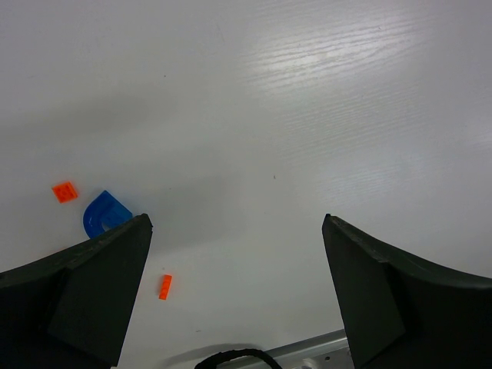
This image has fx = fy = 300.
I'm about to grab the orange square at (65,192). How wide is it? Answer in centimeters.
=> approximately 1.8 centimeters
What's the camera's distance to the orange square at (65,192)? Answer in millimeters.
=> approximately 271 millimeters
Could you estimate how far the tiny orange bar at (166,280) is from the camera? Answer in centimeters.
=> approximately 30.7 centimeters
